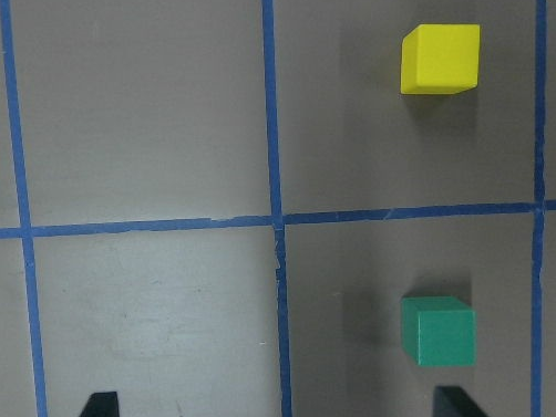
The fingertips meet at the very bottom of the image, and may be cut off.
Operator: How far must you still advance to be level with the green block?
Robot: 0.272 m
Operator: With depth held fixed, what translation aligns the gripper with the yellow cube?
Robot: 0.154 m right, then 0.160 m up
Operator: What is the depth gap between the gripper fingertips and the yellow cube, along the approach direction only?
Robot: 0.278 m
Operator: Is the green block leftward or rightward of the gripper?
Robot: Right
